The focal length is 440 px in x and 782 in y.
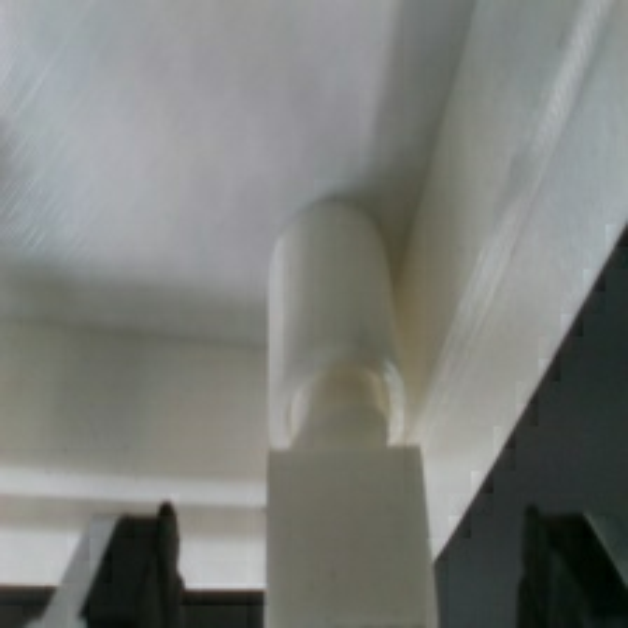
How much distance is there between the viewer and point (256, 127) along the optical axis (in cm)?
9.6

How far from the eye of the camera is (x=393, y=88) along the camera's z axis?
0.309 ft

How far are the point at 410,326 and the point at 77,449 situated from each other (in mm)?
81

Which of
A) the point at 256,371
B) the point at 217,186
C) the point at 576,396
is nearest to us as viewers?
the point at 217,186

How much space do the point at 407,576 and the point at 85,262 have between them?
8.5 cm

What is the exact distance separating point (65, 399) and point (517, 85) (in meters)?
0.105

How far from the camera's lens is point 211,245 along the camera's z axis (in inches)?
4.30

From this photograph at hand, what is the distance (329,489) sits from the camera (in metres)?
0.080

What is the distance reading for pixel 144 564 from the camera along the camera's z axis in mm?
74

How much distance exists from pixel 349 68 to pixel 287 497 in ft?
0.164

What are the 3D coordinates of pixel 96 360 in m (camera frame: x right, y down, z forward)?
(-0.056, 0.007, 0.113)

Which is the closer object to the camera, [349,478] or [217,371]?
[349,478]

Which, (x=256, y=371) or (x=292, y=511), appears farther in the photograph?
(x=256, y=371)

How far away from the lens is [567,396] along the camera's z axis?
6.57 inches

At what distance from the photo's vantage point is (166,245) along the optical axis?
0.108 m

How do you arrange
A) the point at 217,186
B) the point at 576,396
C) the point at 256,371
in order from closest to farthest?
the point at 217,186, the point at 256,371, the point at 576,396

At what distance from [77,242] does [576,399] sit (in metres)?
0.169

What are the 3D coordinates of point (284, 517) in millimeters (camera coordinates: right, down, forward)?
(-6, 21, 78)

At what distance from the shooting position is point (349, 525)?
0.078 meters

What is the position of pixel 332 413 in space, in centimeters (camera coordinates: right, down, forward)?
(0.3, 1.2, 8.8)

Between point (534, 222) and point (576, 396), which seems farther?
point (576, 396)

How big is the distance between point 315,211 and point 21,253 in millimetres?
70

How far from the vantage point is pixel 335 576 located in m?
0.075
